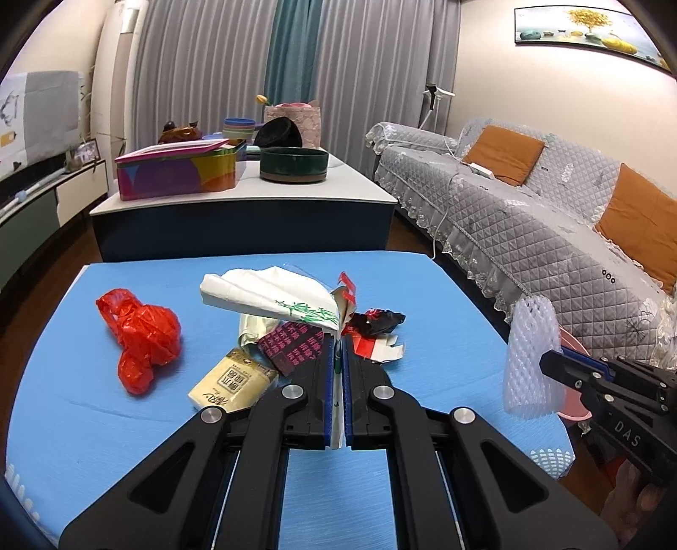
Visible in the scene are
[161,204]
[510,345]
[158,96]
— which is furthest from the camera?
[158,96]

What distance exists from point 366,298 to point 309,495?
0.268 m

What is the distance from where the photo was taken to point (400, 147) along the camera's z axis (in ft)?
5.228

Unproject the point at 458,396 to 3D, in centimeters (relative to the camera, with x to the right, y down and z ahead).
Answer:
(13.1, 13.2, 24.2)

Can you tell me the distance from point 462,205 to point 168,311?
104.2 centimetres

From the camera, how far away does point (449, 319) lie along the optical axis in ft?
1.148

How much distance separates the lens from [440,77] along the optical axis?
1839 millimetres

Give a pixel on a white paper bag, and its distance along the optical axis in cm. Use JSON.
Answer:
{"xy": [271, 296], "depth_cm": 12.3}

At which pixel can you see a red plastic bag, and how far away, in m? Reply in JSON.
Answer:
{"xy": [140, 330], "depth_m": 0.182}

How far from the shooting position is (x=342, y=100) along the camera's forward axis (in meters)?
1.840

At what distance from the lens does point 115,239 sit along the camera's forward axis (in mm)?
346

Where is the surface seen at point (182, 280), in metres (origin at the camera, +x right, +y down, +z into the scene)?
(-0.238, 0.007, 0.347)

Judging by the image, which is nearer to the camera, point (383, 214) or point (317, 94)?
point (383, 214)

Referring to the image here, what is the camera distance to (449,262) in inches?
43.93

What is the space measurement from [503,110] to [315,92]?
149.5 cm

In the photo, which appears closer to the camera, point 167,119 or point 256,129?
point 256,129

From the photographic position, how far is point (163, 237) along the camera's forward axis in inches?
14.79

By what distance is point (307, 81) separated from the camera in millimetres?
1673

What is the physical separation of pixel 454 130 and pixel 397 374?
2.500 meters
